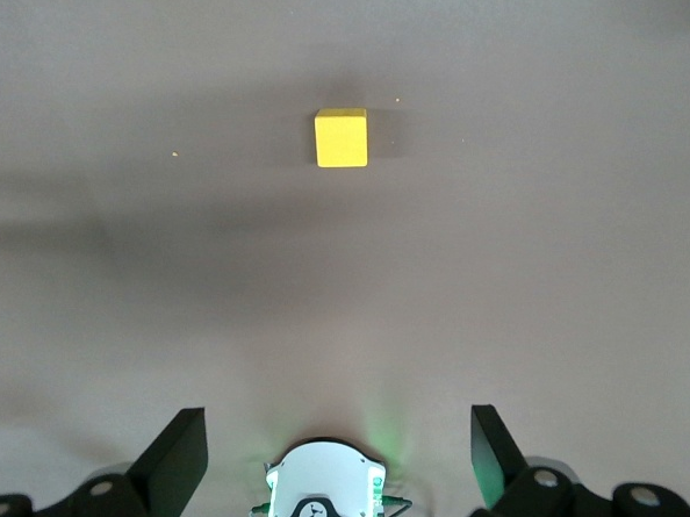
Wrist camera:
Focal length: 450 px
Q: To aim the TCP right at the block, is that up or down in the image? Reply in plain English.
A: Judging by the wrist camera, the tool tip reaches alignment with the block by moving up.
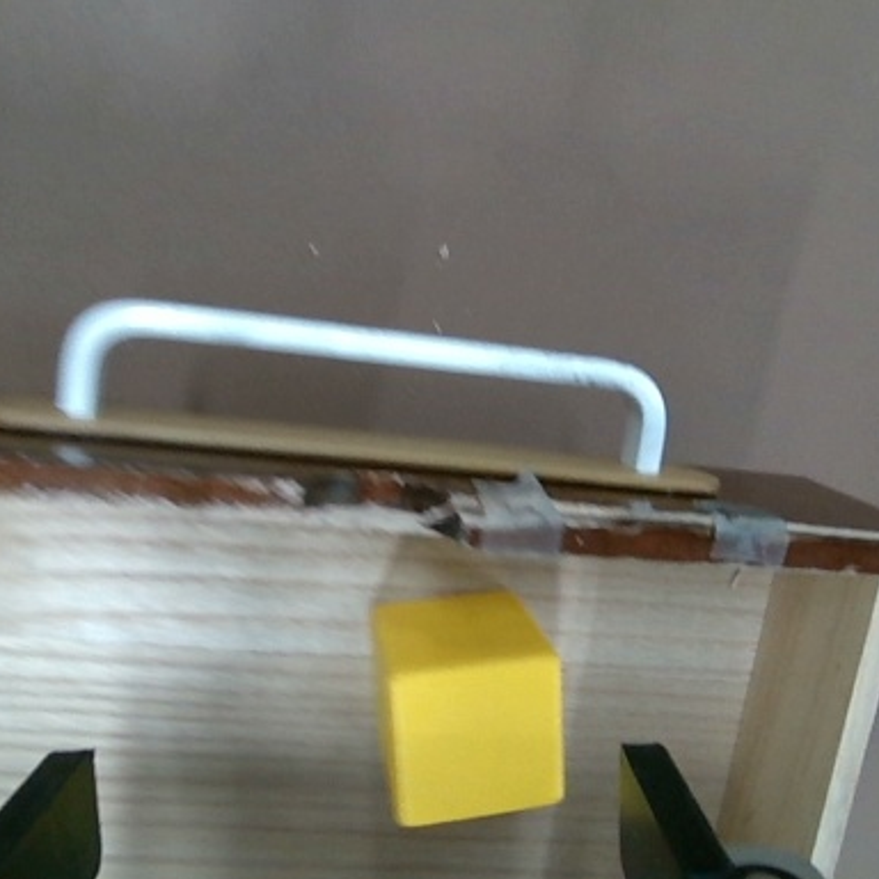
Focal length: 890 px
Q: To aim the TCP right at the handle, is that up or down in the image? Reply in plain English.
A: Judging by the wrist camera, the tool tip reaches alignment with the handle by moving up.
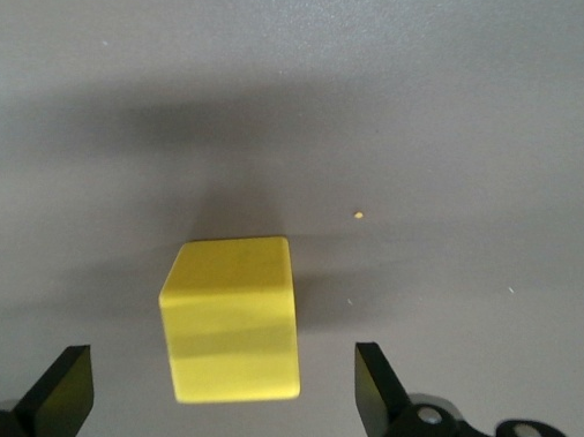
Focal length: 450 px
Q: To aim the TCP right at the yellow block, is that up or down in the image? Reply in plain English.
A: Judging by the wrist camera, the tool tip reaches alignment with the yellow block by moving up.
